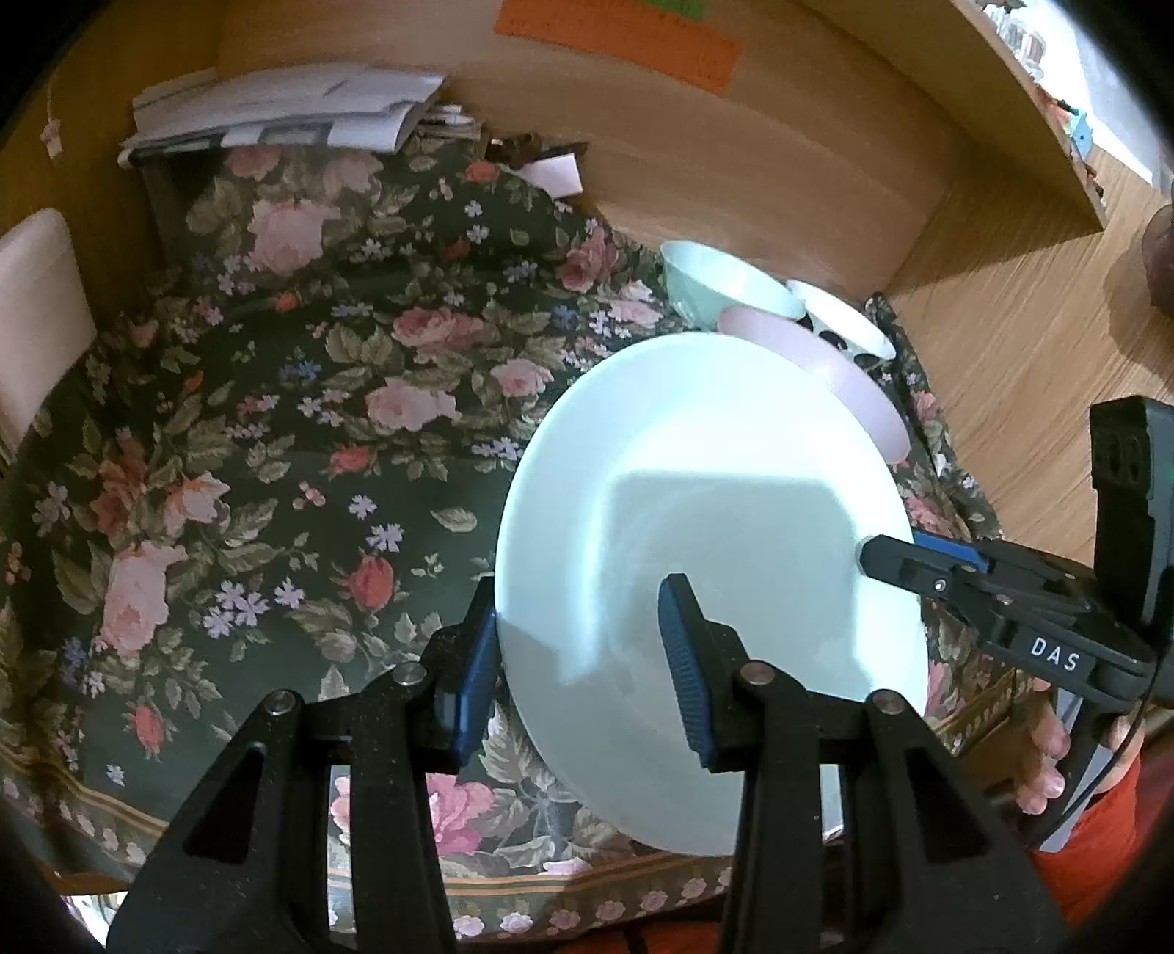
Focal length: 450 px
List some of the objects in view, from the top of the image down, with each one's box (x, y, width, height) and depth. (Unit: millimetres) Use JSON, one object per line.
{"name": "mint green bowl", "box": [660, 240, 146, 90], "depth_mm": 338}
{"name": "white bowl", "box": [786, 280, 110, 87], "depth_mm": 460}
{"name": "pale pink bowl", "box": [717, 306, 194, 158], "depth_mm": 304}

